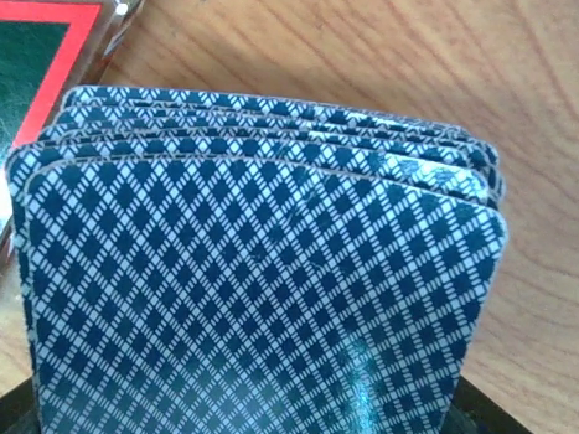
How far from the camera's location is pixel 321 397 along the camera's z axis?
0.070 meters

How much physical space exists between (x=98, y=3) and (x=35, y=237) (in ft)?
0.112

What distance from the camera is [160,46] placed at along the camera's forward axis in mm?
76

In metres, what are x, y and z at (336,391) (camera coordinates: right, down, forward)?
(0.006, 0.024, 0.070)

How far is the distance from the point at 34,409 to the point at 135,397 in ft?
0.047

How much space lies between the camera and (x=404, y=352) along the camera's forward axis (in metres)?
0.067

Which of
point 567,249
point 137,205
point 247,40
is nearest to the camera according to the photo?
point 137,205

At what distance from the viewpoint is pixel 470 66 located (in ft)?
0.276

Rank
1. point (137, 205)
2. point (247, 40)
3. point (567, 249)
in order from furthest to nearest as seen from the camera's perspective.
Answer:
point (567, 249) > point (247, 40) > point (137, 205)

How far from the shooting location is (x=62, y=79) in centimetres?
6.7

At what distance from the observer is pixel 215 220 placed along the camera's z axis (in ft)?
0.188

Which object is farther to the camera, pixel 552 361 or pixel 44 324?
pixel 552 361

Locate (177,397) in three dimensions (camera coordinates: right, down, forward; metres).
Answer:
(-0.016, 0.025, 0.068)

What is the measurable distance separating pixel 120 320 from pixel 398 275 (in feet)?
0.116

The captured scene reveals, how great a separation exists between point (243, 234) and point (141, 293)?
0.015m

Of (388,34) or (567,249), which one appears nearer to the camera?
(388,34)

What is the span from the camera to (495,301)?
0.342ft

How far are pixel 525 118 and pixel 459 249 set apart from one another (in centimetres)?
4.2

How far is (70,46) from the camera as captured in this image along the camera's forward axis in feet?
0.215

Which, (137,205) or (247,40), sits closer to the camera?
(137,205)

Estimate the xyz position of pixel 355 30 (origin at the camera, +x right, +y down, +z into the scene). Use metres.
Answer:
(0.011, -0.031, 0.079)

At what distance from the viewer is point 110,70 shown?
0.252 ft

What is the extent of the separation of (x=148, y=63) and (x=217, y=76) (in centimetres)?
1.2
